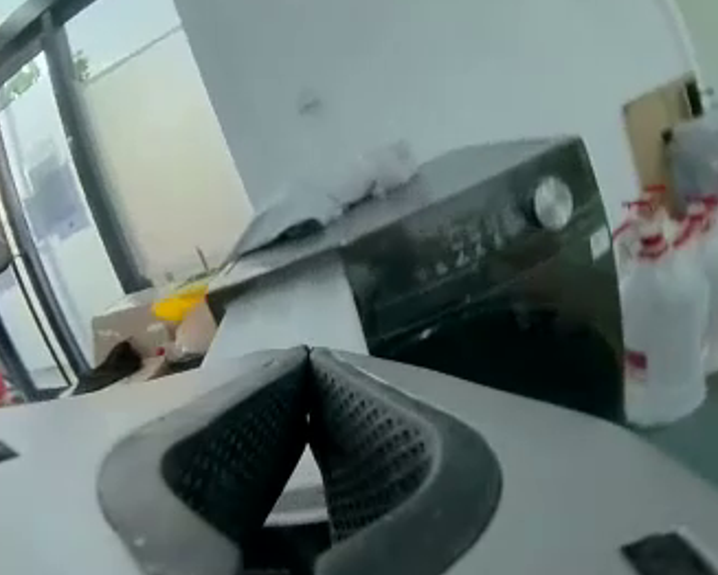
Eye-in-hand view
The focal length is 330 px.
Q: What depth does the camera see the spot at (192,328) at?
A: 105.3 cm.
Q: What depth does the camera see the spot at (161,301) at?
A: 107.3 cm.
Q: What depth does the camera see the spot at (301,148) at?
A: 118.5 cm.
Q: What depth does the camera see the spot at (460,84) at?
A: 111.3 cm.
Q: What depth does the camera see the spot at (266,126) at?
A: 114.4 cm.
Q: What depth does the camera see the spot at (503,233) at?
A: 42.2 cm.
